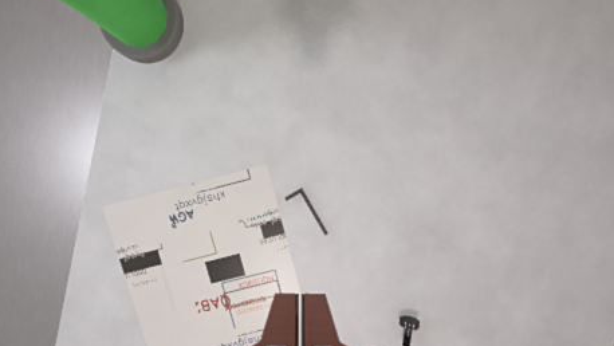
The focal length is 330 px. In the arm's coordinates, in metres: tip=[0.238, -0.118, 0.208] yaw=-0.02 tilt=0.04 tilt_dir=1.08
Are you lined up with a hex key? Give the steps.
Hex key: pixel (311, 208)
Spot straight below the gripper: (296, 217)
Gap right in the picture ≈ 0.019 m
Gap up in the picture ≈ 0.011 m
Picture right, in the arm's axes = (cos(yaw), sin(yaw)) = (cos(-0.02), sin(-0.02)) = (1.000, -0.020)
Picture up, in the arm's axes = (-sin(yaw), cos(yaw)) = (0.020, 1.000)
Move = gap right × picture right + gap up × picture up = 0.019 × (1.000, -0.020) + 0.011 × (0.020, 1.000) = (0.019, 0.011) m
Goal = tip + move = (0.238, -0.118) + (0.019, 0.011) = (0.257, -0.107) m
Length of the move = √(0.019² + 0.011²) = 0.022 m
Lined up (within 0.02 m)? 0.022 ≥ 0.02, so no
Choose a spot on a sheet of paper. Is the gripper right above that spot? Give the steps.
Sheet of paper: pixel (203, 272)
Spot straight below the gripper: (296, 217)
Gap right in the picture ≈ -0.118 m
Gap up in the picture ≈ -0.071 m
Picture right, in the arm's axes = (cos(yaw), sin(yaw)) = (cos(-0.02), sin(-0.02)) = (1.000, -0.020)
Picture up, in the arm's axes = (-sin(yaw), cos(yaw)) = (0.020, 1.000)
Move = gap right × picture right + gap up × picture up = -0.118 × (1.000, -0.020) + (-0.071) × (0.020, 1.000) = (-0.119, -0.069) m
Goal = tip + move = (0.238, -0.118) + (-0.119, -0.069) = (0.119, -0.187) m
Length of the move = √((-0.119)² + (-0.069)²) = 0.138 m
Lined up (within 0.02 m)? 0.138 ≥ 0.02, so no
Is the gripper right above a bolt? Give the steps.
Bolt: pixel (409, 325)
Spot straight below the gripper: (296, 217)
Gap right in the picture ≈ 0.137 m
Gap up in the picture ≈ -0.129 m
Picture right, in the arm's axes = (cos(yaw), sin(yaw)) = (cos(-0.02), sin(-0.02)) = (1.000, -0.020)
Picture up, in the arm's axes = (-sin(yaw), cos(yaw)) = (0.020, 1.000)
Move = gap right × picture right + gap up × picture up = 0.137 × (1.000, -0.020) + (-0.129) × (0.020, 1.000) = (0.134, -0.132) m
Goal = tip + move = (0.238, -0.118) + (0.134, -0.132) = (0.372, -0.250) m
Length of the move = √(0.134² + (-0.132)²) = 0.188 m
Lined up (within 0.02 m)? 0.188 ≥ 0.02, so no
